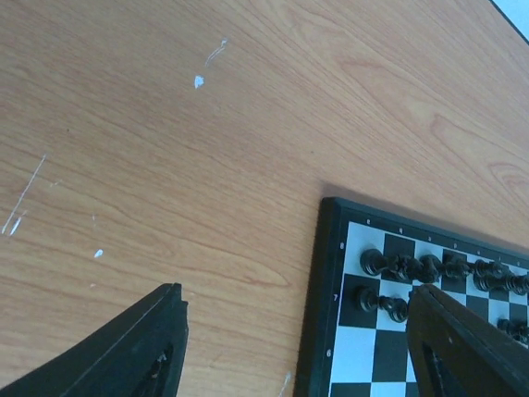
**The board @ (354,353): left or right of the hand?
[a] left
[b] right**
b

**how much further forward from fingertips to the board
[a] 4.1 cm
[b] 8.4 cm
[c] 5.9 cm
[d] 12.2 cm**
b

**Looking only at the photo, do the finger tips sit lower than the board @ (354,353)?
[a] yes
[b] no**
b

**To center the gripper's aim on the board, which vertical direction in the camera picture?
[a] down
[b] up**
a

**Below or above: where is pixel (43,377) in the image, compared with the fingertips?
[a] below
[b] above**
a

